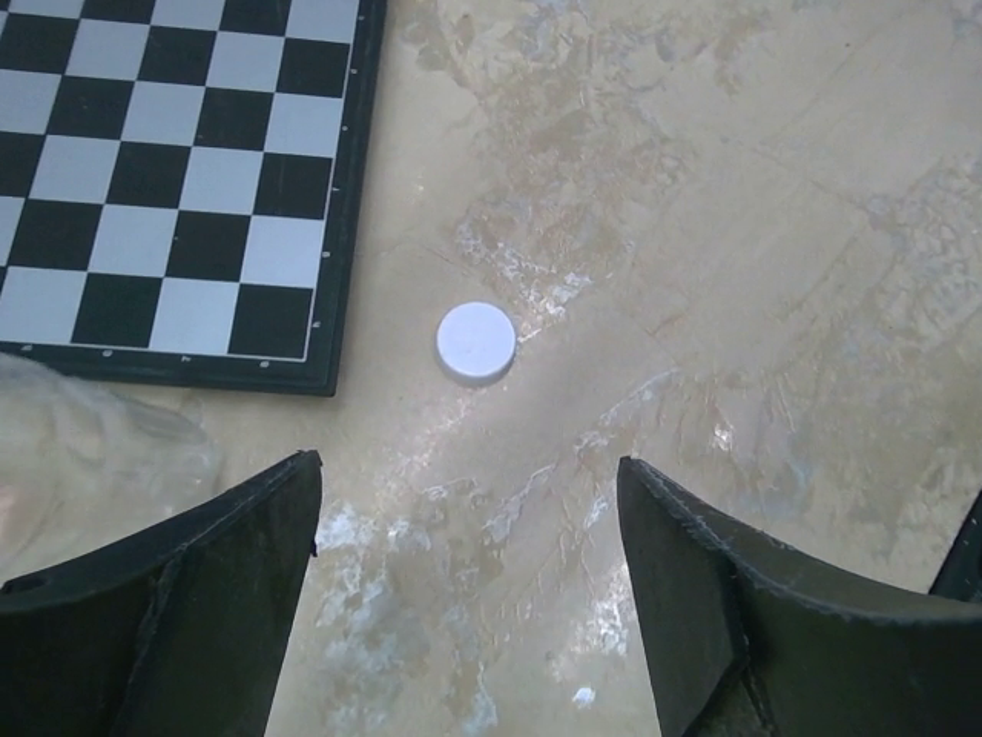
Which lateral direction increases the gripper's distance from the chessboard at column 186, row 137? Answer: right
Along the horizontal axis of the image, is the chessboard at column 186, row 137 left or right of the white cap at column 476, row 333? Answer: left
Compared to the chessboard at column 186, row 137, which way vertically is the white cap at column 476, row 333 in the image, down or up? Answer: down
